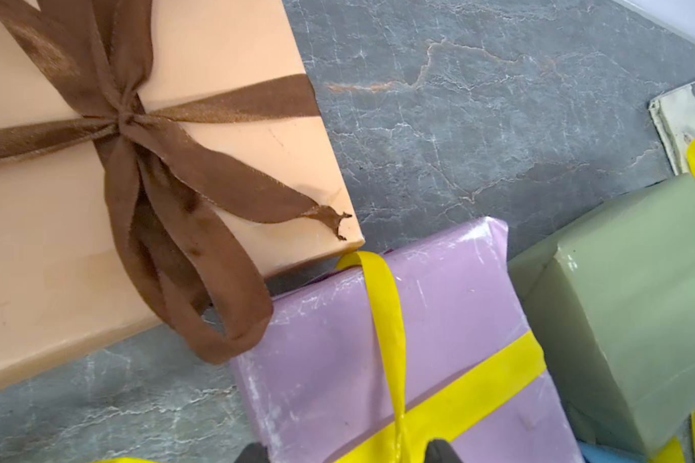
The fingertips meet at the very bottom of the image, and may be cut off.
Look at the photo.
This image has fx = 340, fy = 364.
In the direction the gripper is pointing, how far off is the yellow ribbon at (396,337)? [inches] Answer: 1.7 in
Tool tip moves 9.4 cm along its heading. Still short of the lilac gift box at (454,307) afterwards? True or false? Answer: false
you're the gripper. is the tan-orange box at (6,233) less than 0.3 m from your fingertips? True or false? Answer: true
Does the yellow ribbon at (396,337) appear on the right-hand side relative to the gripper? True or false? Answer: true
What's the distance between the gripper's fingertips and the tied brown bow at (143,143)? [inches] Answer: 4.6 in
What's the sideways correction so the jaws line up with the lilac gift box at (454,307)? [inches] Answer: right 2.0 in
